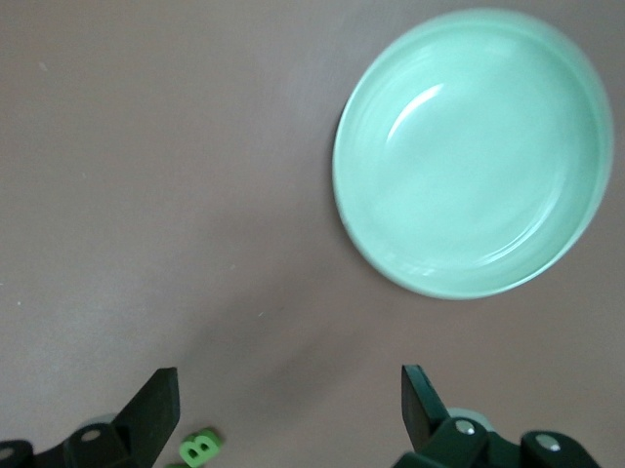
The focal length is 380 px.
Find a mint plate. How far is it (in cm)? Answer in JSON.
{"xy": [473, 156], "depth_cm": 29.2}
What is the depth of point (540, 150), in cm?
29.1
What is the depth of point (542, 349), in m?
0.325
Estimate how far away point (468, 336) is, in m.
0.320
